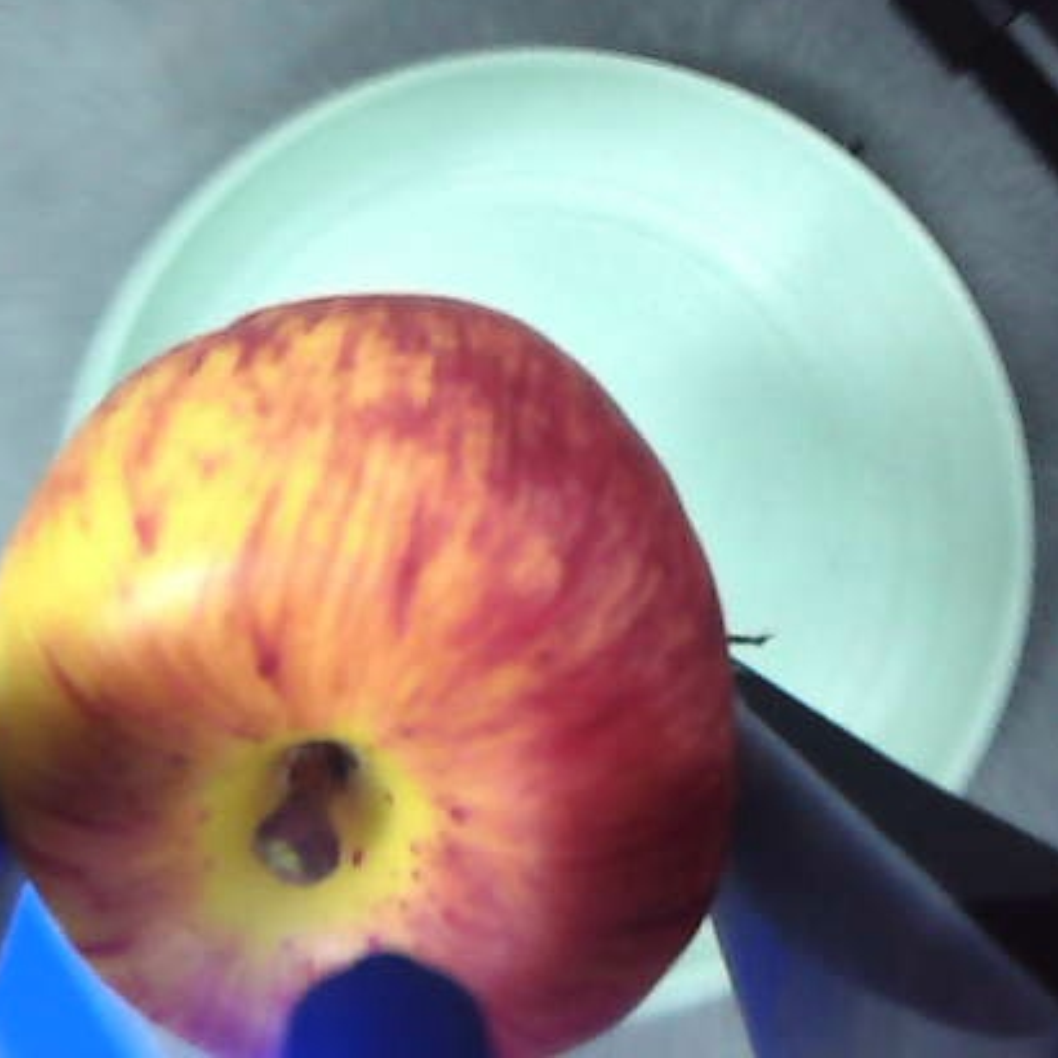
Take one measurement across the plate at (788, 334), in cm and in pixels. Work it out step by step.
Physical size ≈ 18.6 cm
Opposite edges: (213, 177), (1031, 516)
Size in the image = √((1031 − 213)² + (516 − 177)²) = 885 px
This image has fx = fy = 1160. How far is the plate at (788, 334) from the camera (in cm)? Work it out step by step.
Depth = focal length × physical size / size in the image = 1160 × 18.6 / 885 = 24.4 cm
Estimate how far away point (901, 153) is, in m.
0.263
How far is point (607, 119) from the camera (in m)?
0.257
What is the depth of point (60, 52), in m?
0.298
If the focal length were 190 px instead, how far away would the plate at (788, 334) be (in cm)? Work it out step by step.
Depth = focal length × physical size / size in the image = 190 × 18.6 / 885 = 4.0 cm
